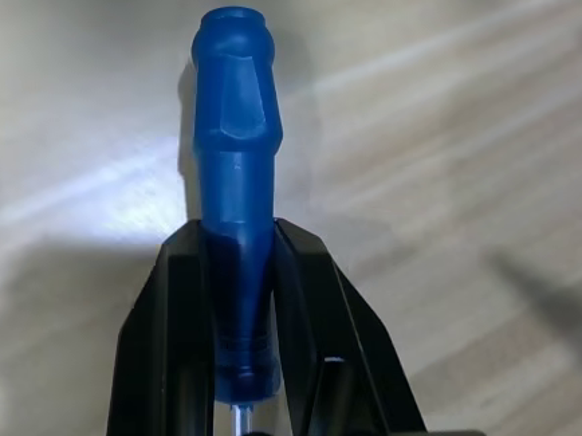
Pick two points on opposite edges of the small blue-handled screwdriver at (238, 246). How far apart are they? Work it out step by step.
Actual span ~ 9.0 cm
Edge pixels: (235, 7), (241, 404)
Span in the image = sqrt((241 - 235)**2 + (404 - 7)**2) = 397 px
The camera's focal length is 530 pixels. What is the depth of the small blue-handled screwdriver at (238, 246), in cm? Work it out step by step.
Depth = focal length * actual span / span in the image = 530 * 9.0 / 397 = 12.0 cm
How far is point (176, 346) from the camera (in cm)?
8.3
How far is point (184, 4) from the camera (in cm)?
15.6
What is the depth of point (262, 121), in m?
0.116
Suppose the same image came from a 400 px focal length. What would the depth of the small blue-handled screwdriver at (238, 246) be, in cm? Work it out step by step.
Depth = focal length * actual span / span in the image = 400 * 9.0 / 397 = 9.1 cm
